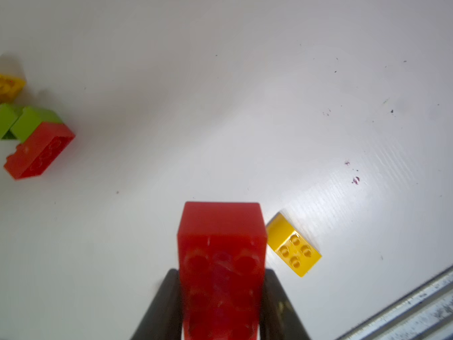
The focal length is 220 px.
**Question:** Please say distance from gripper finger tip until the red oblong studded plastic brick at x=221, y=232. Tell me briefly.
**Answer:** About 1.2 inches straight-line.

